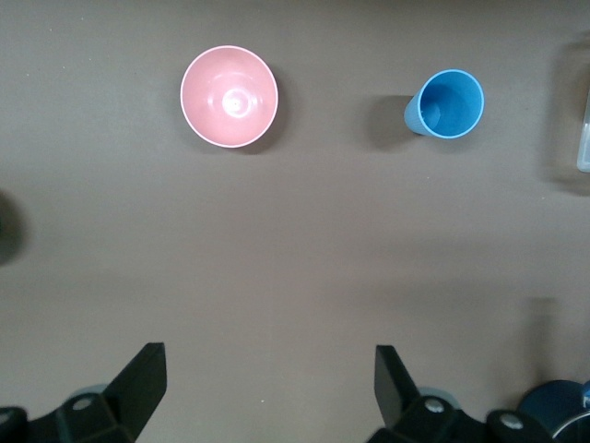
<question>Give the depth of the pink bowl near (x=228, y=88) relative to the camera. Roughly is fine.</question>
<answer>Depth: 53 cm.</answer>
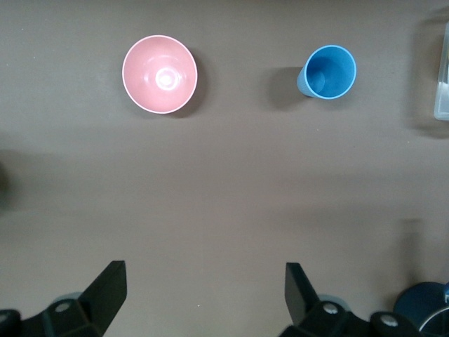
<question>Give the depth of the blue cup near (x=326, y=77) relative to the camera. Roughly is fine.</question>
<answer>Depth: 52 cm.</answer>
